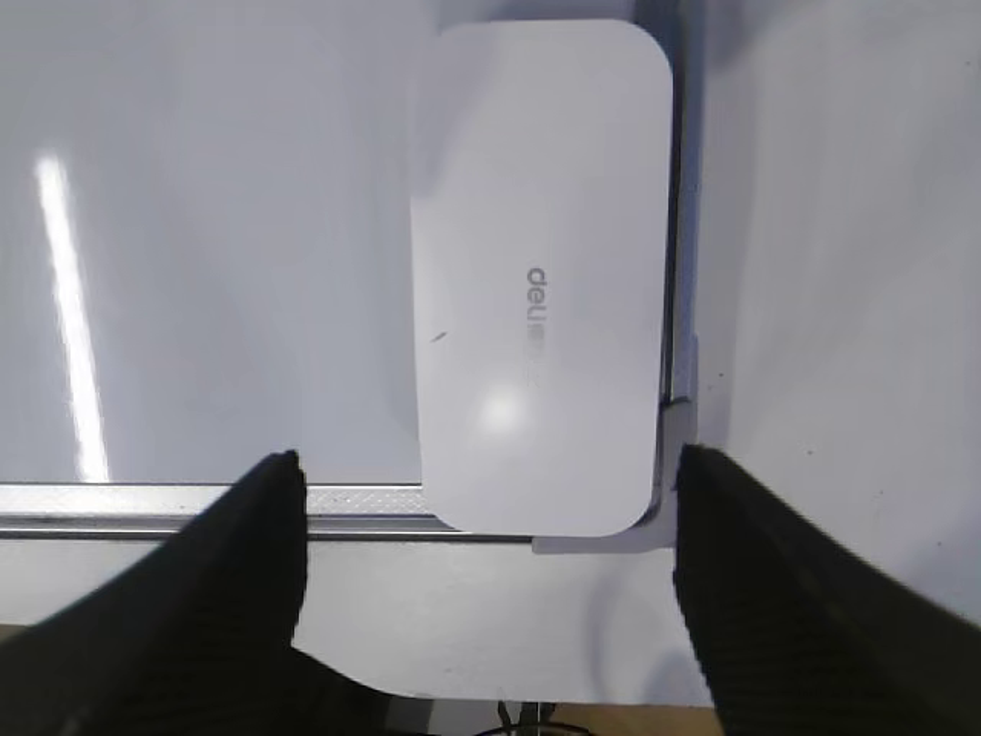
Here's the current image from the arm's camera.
Operator: how much up/down does the arm need to go, in the end effector's frame, to face the eraser at [540, 276] straight on
Give it in metres.
Robot: I'd say 0.012 meters up.
Operator: Tell me the along-axis distance from the gripper's tips to the eraser at [540, 276]. Give it in metres.
Robot: Roughly 0.072 meters ahead of the tips.
Operator: Do I correct left or right to get aligned with the eraser at [540, 276]?
Robot: The eraser at [540, 276]? right.
